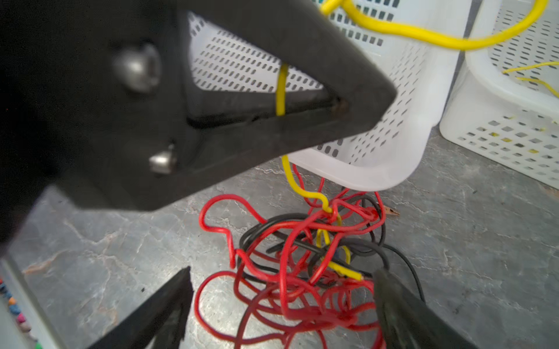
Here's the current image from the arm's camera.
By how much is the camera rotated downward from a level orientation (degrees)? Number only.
69

